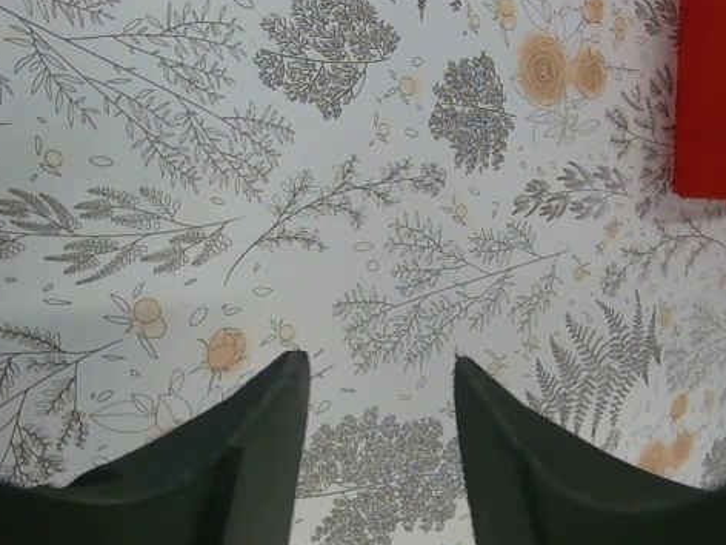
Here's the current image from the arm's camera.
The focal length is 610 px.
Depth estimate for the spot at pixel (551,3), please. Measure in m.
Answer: 0.347 metres
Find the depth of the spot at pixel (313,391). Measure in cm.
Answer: 29.3 centimetres
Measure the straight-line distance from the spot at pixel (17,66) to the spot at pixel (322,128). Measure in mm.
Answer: 122 millimetres
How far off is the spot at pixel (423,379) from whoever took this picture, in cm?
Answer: 32.8 centimetres
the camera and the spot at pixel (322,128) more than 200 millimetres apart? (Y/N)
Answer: Y
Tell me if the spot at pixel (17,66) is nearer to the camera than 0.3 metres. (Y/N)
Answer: Y
